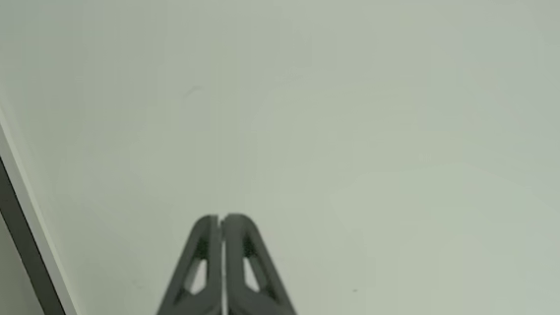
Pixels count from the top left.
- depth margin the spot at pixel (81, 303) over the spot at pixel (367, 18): 19.4 cm
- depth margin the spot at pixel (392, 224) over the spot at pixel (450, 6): 13.6 cm
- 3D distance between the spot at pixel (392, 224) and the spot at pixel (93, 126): 50.2 cm
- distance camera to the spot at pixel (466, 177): 77.2 cm
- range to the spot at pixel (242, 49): 68.1 cm
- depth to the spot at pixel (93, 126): 71.8 cm
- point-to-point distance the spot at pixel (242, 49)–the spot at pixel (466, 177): 39.1 cm
